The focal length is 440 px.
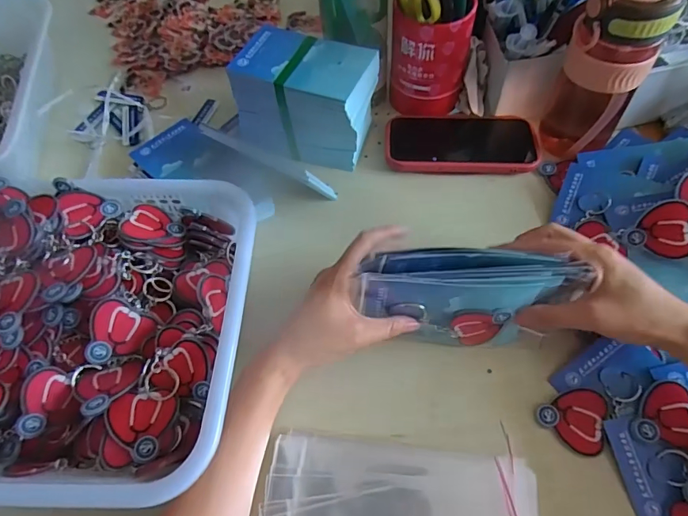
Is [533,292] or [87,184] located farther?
[87,184]

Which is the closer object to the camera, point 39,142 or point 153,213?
point 153,213

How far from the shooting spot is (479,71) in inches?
20.50

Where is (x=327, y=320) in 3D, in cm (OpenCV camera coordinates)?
(-1.3, 5.0, 34.9)

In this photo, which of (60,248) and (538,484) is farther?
(60,248)

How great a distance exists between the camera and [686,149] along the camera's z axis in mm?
456

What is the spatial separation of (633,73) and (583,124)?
0.075m

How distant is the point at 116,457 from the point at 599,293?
37.9 centimetres

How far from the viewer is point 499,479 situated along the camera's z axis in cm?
33.6

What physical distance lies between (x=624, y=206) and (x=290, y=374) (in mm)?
361

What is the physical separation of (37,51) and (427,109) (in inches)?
18.82

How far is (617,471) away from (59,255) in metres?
0.485

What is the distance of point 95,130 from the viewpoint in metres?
0.567

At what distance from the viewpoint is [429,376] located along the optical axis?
0.385 metres

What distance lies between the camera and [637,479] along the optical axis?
33.2 centimetres

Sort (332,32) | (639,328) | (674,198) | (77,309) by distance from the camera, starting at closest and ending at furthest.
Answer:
(639,328), (77,309), (674,198), (332,32)

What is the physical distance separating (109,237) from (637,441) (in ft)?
1.560

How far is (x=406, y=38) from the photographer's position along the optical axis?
1.564ft

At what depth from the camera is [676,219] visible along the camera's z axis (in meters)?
0.397

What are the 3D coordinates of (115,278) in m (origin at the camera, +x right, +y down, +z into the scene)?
(-0.195, 0.017, 0.377)

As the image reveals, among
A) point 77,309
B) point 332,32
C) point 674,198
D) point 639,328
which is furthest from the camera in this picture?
point 332,32

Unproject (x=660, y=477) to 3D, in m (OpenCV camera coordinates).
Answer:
(0.235, 0.163, 0.329)

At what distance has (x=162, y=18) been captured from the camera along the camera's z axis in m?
0.669
